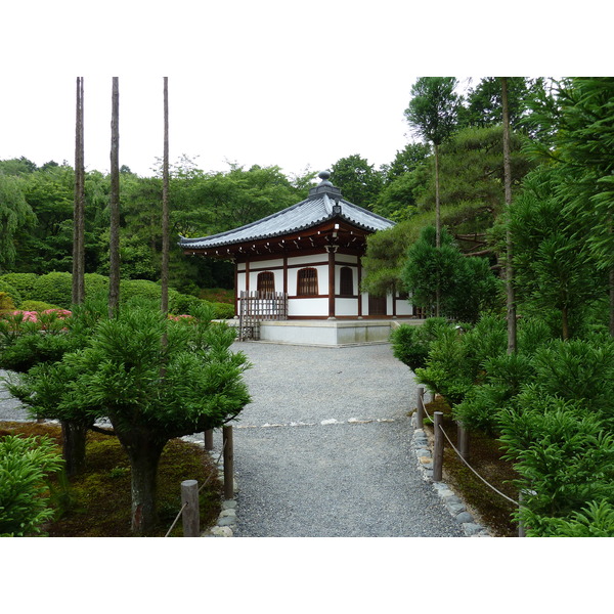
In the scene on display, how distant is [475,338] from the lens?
2627 millimetres

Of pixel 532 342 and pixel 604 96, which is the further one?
pixel 532 342

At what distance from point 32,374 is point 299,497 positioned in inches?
65.7

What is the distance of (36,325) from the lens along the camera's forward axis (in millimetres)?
2473

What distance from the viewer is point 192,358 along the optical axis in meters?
1.75

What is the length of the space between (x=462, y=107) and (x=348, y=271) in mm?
6094

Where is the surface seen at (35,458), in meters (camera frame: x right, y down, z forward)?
(-0.72, 0.40, 1.03)

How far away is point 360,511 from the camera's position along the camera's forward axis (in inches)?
84.8

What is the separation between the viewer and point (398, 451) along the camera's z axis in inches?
120

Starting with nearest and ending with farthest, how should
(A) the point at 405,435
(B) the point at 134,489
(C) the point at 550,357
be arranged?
(C) the point at 550,357, (B) the point at 134,489, (A) the point at 405,435

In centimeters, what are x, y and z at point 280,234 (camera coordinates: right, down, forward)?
(-61, -169, 911)

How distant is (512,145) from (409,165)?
1312 cm

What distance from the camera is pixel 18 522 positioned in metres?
0.97

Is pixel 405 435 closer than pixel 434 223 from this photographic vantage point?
Yes

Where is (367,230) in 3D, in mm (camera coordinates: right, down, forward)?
(1350, -1690, 8625)

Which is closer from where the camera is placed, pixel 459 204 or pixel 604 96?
pixel 604 96

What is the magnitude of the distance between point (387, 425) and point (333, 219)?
5.31 meters

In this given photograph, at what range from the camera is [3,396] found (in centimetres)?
491

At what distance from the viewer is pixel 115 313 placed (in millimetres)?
1857

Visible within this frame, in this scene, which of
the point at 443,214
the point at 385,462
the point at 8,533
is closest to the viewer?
the point at 8,533

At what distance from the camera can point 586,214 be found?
1.29m

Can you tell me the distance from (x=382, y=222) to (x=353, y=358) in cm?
599

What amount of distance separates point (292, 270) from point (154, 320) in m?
8.71
